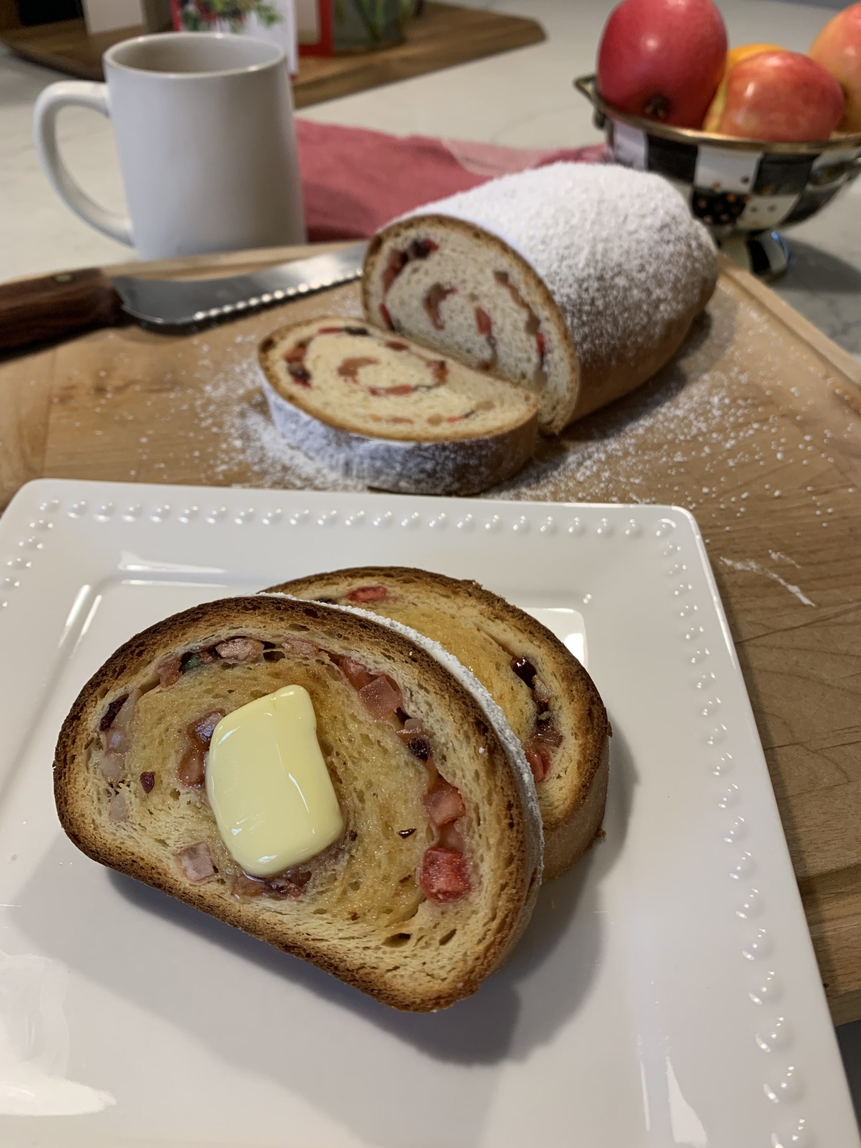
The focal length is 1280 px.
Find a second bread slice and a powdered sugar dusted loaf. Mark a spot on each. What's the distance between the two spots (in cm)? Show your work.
Second bread slice: pixel (393, 409), depth ≈ 49.6 cm
Powdered sugar dusted loaf: pixel (549, 280), depth ≈ 48.9 cm
Gap in the image plane ≈ 7.7 cm
Depth gap = 49.6 - 48.9 = 0.7 cm
Straight-line distance = sqrt(gap in the image plane^2 + depth gap^2) = sqrt(7.7^2 + 0.7^2) = 7.7 cm
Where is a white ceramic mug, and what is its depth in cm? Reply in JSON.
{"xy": [189, 145], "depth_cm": 54.4}
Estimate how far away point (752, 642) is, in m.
0.423
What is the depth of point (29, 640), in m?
0.400
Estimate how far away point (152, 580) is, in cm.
42.5
